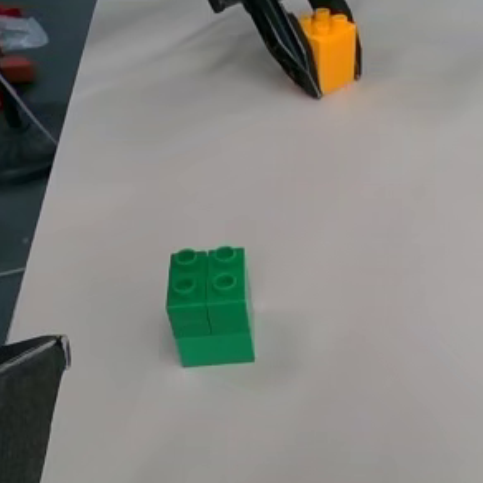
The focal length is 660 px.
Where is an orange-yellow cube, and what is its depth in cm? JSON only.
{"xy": [333, 33], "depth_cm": 39.6}
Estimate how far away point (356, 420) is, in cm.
24.4
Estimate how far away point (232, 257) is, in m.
0.253
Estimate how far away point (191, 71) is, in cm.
46.0
